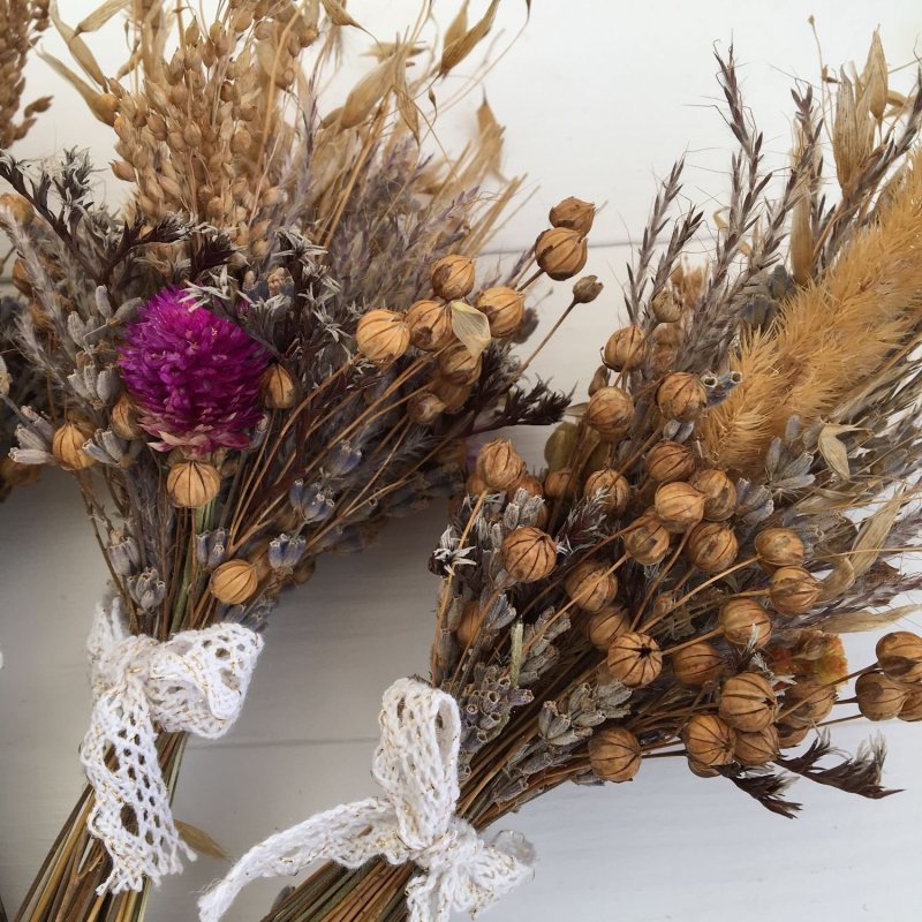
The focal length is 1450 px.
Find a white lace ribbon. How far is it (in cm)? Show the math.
Location: (129, 732)
Edges: (111, 891), (180, 633)
Span in pixels = √((180 - 111)² + (891 - 633)²) = 267 px
Real span ≈ 3.8 cm
Depth = focal length × real span / span in pixels = 1450 × 3.8 / 267 = 20.6 cm
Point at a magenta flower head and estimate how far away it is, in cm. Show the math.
Location: (191, 375)
Edges: (149, 301), (234, 447)
Span in pixels = √((234 - 149)² + (447 - 301)²) = 169 px
Real span ≈ 2.3 cm
Depth = focal length × real span / span in pixels = 1450 × 2.3 / 169 = 19.7 cm
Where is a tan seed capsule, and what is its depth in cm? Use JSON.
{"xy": [748, 702], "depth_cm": 18.4}
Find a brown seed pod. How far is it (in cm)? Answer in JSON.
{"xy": [614, 754], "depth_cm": 19.6}
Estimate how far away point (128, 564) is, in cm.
21.2
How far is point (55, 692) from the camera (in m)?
0.246
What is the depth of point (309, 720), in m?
0.242
